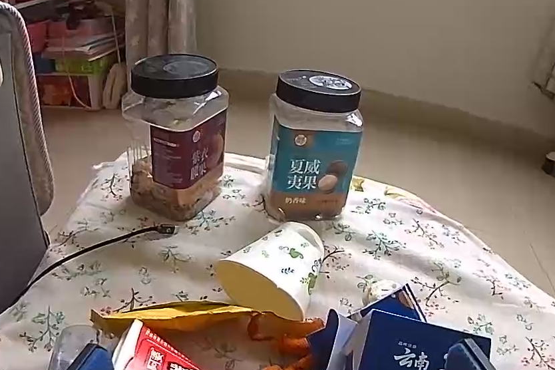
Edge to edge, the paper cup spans 7.6 centimetres.
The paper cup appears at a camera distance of 33.6 centimetres.
